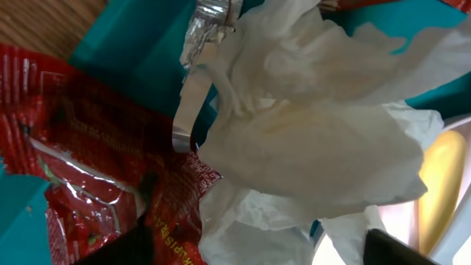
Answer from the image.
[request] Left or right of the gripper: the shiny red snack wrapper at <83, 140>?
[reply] Left.
